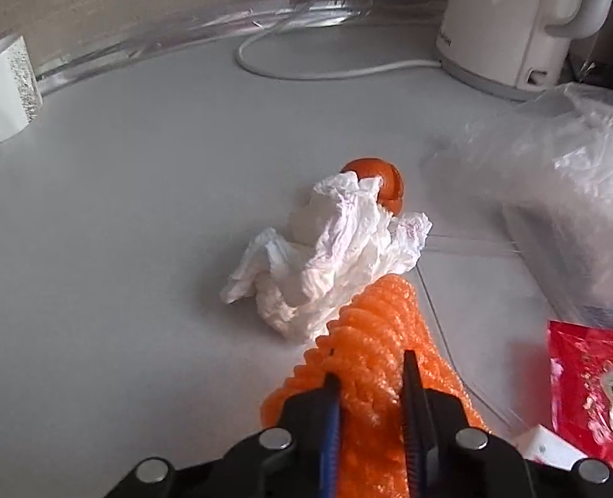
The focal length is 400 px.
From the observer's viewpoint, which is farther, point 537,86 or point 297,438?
point 537,86

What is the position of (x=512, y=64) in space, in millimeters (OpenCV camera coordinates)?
(193, -187, 322)

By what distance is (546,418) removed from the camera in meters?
0.16

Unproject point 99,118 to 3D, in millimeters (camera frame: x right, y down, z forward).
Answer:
(-209, -129, 343)

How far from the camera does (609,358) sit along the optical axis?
0.16 m

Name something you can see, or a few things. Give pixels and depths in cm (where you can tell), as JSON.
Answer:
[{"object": "crumpled white tissue", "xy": [326, 251], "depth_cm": 16.5}, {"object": "orange foam net", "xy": [371, 342]}, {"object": "small orange fruit", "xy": [378, 177]}, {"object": "clear plastic bag", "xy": [572, 174]}]

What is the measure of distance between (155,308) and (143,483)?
15.9 cm

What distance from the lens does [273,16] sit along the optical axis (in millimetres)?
438

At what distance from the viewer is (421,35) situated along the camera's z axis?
444 millimetres

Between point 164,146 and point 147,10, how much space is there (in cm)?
23.2

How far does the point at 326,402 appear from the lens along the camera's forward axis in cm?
9.0

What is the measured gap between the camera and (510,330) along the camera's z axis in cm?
19.6

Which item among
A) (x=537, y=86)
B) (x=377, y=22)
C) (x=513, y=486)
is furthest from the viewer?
(x=377, y=22)

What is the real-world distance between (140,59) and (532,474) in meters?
0.52

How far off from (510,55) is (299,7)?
0.27m

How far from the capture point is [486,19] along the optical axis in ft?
1.01

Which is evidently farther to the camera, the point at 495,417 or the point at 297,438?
the point at 495,417

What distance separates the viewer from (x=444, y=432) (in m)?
0.07
